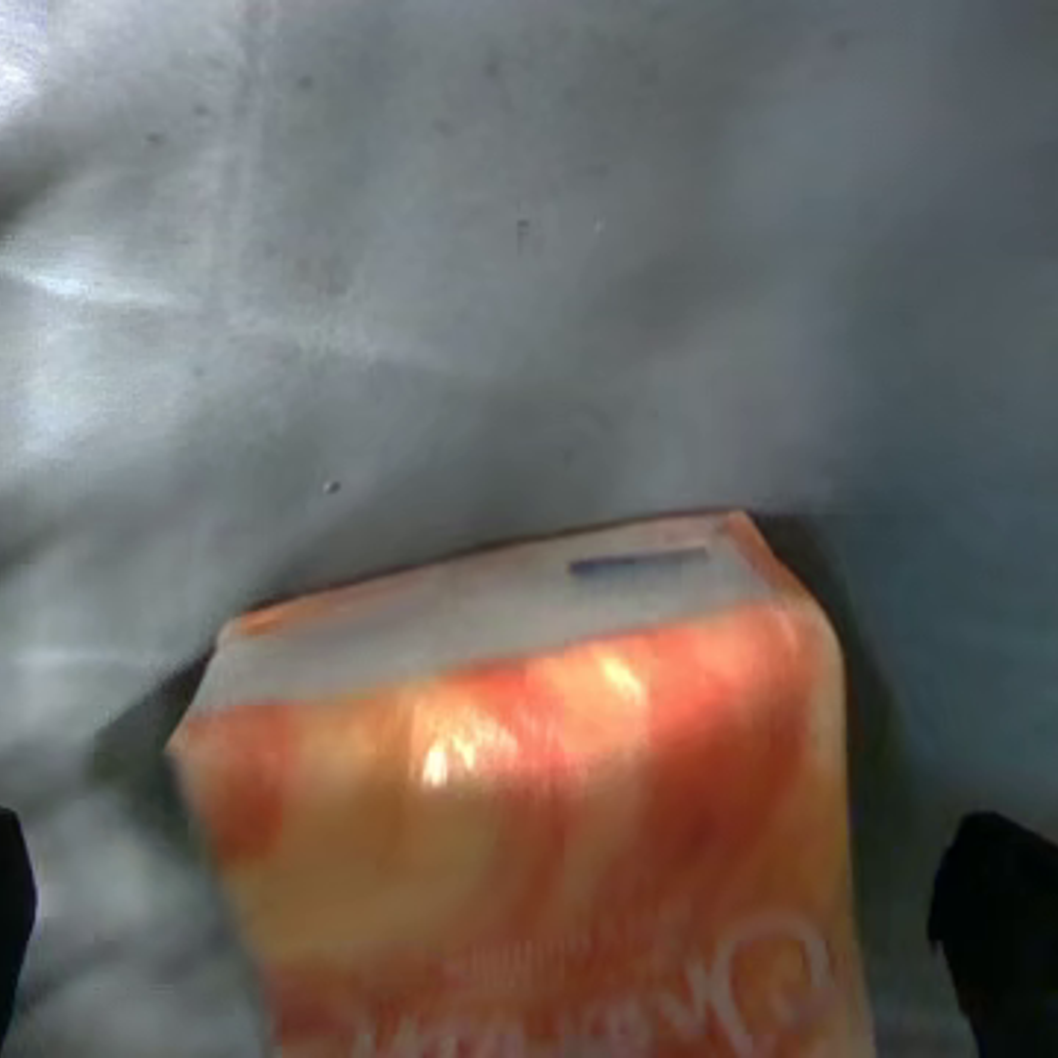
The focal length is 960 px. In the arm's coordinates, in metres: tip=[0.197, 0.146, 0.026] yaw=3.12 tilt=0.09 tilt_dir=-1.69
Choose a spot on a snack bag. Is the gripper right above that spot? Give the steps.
Snack bag: pixel (506, 750)
Spot straight below the gripper: (467, 867)
Error right in the image ≈ 0.004 m
Error up in the image ≈ 0.022 m
Image right, in the arm's axes = (cos(yaw), sin(yaw)) = (cos(3.12), sin(3.12)) = (-1.000, 0.022)
Image up, in the arm's axes = (-sin(yaw), cos(yaw)) = (-0.022, -1.000)
Move = error right * image right + error up * image up = 0.004 * (-1.000, 0.022) + 0.022 * (-0.022, -1.000) = (-0.004, -0.022) m
New position = tip + move = (0.197, 0.146) + (-0.004, -0.022) = (0.193, 0.124) m
Distance to move = sqrt((-0.004)^2 + (-0.022)^2) = 0.022 m
Lined up (within 0.02 m)? 0.022 >= 0.02, so no
